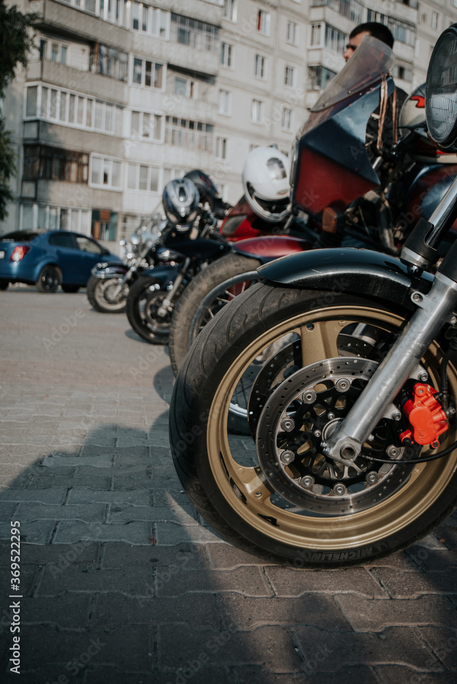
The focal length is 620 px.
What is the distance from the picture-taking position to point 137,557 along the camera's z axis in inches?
90.9

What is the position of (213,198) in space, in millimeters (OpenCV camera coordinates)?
(-176, -1713, 7461)

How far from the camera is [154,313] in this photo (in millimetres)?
7504

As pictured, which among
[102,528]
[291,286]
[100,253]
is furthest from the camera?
[100,253]

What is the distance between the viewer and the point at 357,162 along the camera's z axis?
10.6ft

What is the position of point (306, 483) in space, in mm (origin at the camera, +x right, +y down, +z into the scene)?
(276, 501, 2203)

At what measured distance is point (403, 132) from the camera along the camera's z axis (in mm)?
3395

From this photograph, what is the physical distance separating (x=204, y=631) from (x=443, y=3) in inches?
158

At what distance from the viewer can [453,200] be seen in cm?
211

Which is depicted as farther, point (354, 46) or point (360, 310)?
point (354, 46)

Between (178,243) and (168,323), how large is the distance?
157 cm

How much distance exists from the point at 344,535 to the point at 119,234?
3695 cm

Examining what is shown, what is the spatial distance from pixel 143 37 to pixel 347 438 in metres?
40.5

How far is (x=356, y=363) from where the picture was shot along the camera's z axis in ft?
7.13

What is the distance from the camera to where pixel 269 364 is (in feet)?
7.72

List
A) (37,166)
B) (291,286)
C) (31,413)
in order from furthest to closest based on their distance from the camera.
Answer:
(37,166) > (31,413) > (291,286)

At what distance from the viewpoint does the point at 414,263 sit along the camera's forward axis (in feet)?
6.91

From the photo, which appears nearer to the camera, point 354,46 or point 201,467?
point 201,467

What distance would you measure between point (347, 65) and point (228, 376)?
231cm

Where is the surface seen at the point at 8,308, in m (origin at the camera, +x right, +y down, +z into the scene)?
(-3.94, -0.60, 11.20)

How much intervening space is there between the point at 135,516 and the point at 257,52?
45.0 metres

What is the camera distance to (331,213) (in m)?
3.36

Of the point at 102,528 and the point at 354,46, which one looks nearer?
the point at 102,528
